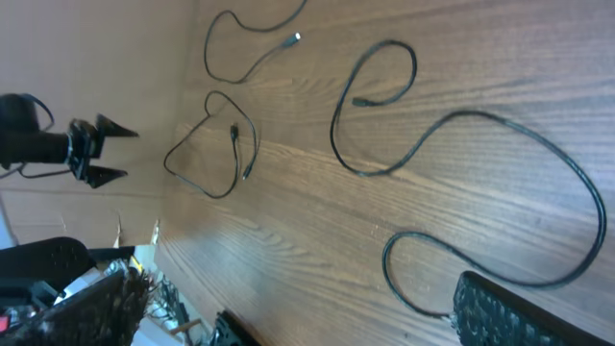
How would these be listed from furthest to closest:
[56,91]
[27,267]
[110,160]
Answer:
1. [110,160]
2. [56,91]
3. [27,267]

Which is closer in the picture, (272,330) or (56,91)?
(272,330)

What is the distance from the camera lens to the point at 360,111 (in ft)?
1.513

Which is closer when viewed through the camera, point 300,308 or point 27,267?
point 27,267

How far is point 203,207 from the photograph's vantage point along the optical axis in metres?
0.758

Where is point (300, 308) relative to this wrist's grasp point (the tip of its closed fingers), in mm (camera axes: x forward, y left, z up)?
(414, 7, -190)

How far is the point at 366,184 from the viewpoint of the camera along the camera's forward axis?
44.3 centimetres

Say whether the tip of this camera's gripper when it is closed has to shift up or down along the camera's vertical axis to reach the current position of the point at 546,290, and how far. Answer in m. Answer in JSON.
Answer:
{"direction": "down", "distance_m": 0.079}

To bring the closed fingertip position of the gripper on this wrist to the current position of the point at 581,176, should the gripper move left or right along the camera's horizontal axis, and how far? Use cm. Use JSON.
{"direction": "right", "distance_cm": 25.4}

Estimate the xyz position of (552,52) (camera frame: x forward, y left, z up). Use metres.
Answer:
(0.308, -0.247, 0.119)

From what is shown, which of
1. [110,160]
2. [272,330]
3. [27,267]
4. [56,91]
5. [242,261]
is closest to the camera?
[27,267]

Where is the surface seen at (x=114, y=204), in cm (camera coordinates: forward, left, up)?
(84.2, 51.7, -8.9)

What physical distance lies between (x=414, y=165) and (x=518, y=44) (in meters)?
0.169

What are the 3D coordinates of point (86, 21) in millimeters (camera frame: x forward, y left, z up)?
(719, 510, 350)

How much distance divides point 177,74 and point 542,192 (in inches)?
35.15

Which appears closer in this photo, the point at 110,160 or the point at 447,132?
the point at 447,132

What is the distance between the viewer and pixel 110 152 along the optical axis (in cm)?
80.9

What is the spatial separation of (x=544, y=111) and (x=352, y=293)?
1.049 ft

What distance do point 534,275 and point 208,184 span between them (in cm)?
64.4

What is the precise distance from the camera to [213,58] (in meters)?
0.790

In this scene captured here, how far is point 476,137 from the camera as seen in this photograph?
1.146 feet

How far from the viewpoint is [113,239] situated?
0.860 meters

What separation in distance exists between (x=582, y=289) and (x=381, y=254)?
203 mm

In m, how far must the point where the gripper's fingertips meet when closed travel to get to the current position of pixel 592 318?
0.322

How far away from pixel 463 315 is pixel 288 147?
48.6 cm

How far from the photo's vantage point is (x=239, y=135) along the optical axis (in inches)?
26.61

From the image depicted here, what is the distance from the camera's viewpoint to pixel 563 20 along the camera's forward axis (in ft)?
0.997
